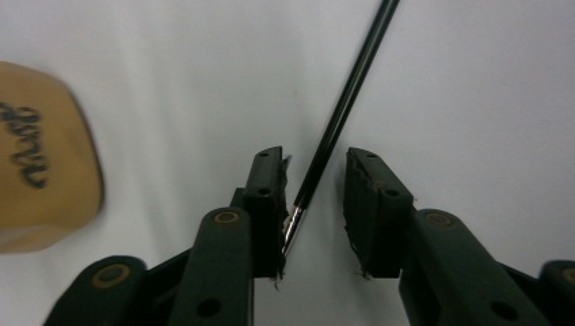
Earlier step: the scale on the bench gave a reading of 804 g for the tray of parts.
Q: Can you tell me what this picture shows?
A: A dark robot gripper is positioned around the silvery end of a thin black stick on a white surface, with a tan object bearing dark handwritten-looking marks at the left.
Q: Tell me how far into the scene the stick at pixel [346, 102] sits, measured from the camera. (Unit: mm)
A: approx. 111 millimeters
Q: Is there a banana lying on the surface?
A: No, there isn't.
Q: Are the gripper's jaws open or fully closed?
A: Open
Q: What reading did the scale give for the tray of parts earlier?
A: The scale read 804 g.
